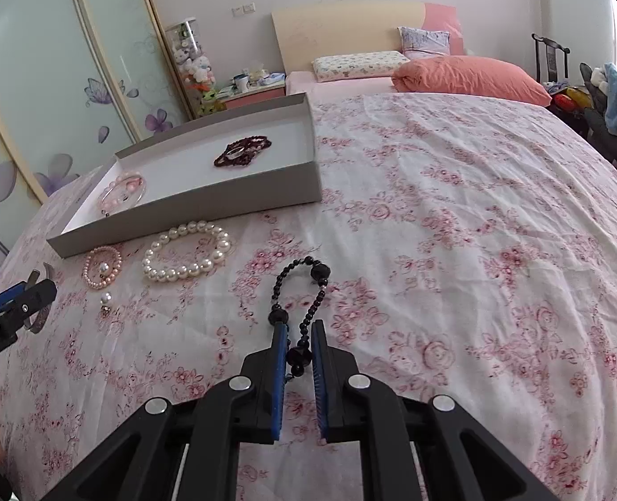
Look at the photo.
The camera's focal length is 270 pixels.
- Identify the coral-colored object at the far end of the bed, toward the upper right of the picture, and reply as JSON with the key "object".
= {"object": "pillow"}
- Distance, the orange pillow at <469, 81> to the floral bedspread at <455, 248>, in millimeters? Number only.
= 1104
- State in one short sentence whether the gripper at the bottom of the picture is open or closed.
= The gripper is slightly open, with a narrow gap between its jaws.
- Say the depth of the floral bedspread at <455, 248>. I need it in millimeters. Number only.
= 155
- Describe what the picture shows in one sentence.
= A black gripper reaches toward a beaded black bracelet on a floral-covered bed, with other bracelets and a shallow grey and white box nearby and pillows at the far end.
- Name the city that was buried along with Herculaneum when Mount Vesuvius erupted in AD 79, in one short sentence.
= The city was Pompeii.
